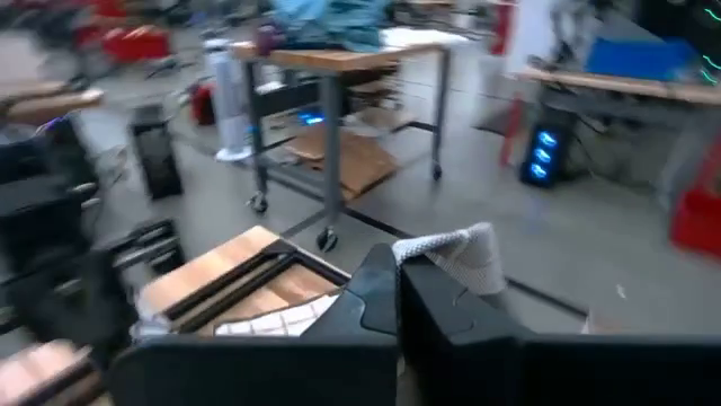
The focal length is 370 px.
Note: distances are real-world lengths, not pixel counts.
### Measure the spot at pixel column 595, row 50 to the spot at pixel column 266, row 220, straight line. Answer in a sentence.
A straight line from the spot at pixel column 595, row 50 to the spot at pixel column 266, row 220 would be 2.54 metres long.

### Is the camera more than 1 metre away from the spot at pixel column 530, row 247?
Yes.

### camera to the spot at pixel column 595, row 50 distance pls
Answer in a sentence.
The camera is separated from the spot at pixel column 595, row 50 by 2.53 metres.

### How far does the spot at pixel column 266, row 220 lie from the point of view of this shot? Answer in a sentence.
The distance from the camera to the spot at pixel column 266, row 220 is 2.27 metres.

